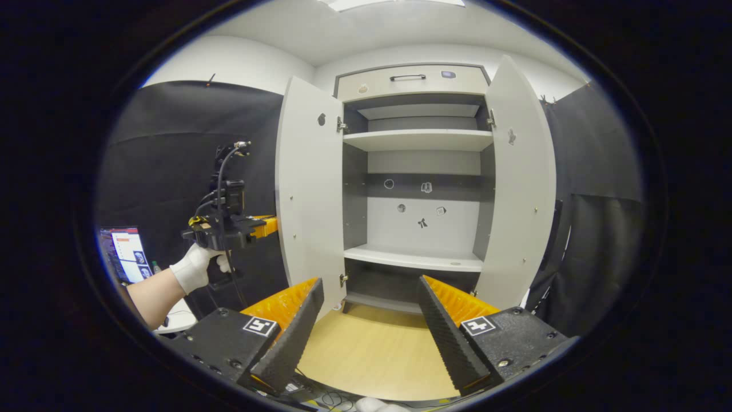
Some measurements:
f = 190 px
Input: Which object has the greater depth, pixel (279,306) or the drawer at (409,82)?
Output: The drawer at (409,82)
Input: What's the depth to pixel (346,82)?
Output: Approximately 52.5 cm
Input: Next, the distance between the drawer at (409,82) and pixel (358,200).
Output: Approximately 57.9 cm
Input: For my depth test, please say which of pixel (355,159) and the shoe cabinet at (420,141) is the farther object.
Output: Pixel (355,159)
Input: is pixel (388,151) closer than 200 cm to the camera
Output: Yep
